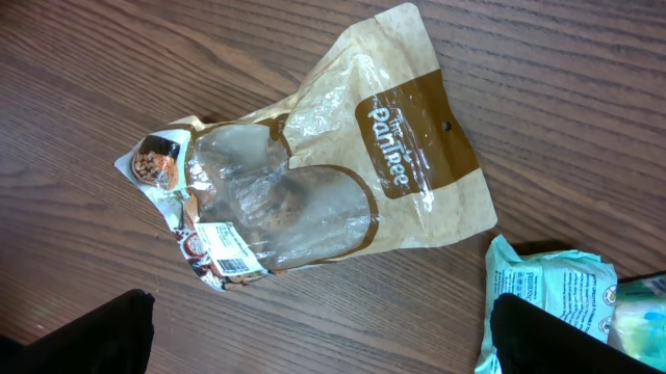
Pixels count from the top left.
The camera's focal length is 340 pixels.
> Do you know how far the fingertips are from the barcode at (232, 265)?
0.176 metres
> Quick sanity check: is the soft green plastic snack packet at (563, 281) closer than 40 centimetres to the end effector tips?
yes
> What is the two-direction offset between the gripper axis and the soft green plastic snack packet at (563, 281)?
right 0.140 metres, down 0.065 metres
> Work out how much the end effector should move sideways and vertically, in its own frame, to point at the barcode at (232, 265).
left 0.074 metres, down 0.089 metres
